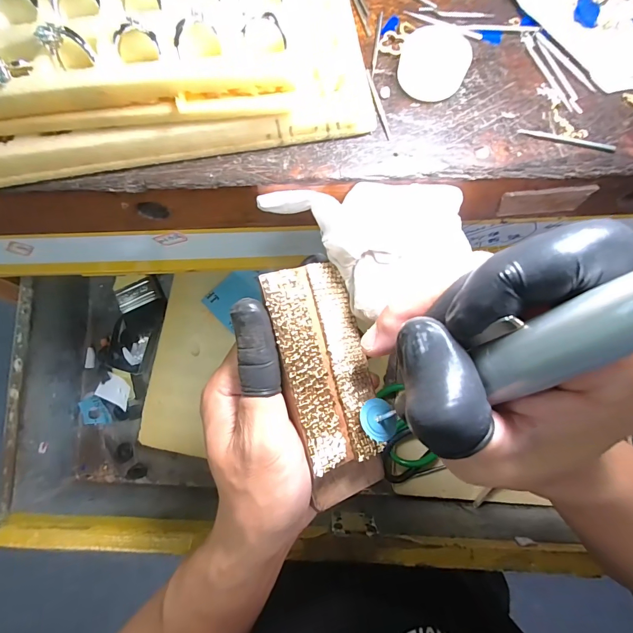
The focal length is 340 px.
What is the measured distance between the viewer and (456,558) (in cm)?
29.7

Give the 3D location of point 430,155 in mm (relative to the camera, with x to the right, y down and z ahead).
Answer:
(55, -78, 166)

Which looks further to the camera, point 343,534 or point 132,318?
point 132,318

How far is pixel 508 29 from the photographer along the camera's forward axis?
0.593ft

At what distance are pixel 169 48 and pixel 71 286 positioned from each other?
339 mm

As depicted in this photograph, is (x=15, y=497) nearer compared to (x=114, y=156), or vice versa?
(x=114, y=156)

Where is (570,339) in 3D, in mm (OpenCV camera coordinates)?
(66, 6, 89)

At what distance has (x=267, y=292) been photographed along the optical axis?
16.9 centimetres

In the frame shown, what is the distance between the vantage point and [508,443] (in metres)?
0.111

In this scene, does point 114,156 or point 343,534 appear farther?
point 343,534

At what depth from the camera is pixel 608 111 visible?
169 mm

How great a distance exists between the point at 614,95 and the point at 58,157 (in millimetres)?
267

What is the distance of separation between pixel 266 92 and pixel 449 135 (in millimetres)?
89

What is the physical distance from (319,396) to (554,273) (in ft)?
0.380

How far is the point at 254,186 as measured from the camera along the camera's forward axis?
0.168m

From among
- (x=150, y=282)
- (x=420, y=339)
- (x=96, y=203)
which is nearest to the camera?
(x=420, y=339)

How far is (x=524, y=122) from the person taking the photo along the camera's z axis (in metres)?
0.169

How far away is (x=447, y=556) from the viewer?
0.297 m

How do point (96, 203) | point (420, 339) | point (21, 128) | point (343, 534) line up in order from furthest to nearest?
point (343, 534)
point (96, 203)
point (21, 128)
point (420, 339)

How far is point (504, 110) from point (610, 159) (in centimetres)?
5.5

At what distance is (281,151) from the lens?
168mm

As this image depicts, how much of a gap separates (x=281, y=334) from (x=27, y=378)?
0.319m

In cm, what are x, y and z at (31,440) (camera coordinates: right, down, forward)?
(-28.3, 12.4, 34.1)
